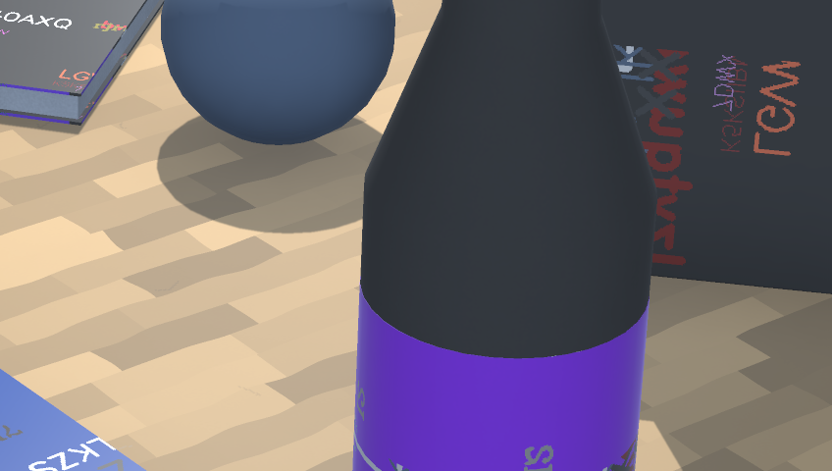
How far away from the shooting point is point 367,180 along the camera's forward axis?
692mm

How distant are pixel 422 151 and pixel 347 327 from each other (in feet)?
0.817

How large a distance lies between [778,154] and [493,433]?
26.1cm

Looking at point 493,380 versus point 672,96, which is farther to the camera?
point 672,96

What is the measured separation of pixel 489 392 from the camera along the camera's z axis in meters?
0.683

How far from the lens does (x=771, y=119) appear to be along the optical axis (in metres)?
0.922

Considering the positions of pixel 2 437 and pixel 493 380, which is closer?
pixel 493 380

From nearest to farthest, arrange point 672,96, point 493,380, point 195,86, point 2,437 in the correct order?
point 493,380
point 2,437
point 672,96
point 195,86

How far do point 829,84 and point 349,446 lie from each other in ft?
0.547

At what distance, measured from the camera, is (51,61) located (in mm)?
1032

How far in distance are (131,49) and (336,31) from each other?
4.46 inches

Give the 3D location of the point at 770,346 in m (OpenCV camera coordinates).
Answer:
(0.096, 0.030, 0.919)

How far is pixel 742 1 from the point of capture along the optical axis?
90.7cm

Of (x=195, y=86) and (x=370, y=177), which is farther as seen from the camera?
(x=195, y=86)

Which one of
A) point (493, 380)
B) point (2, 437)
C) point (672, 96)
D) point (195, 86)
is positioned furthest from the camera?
point (195, 86)

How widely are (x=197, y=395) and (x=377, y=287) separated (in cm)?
20.2

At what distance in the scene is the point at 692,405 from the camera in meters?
0.890

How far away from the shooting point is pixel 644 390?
89.6cm

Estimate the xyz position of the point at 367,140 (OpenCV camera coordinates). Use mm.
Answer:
(-15, -28, 1017)

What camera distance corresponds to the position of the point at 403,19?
1094 mm

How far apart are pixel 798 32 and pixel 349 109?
0.148m

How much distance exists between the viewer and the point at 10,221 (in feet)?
3.160

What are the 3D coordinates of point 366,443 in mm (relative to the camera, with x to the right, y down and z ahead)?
(-10, 43, 710)
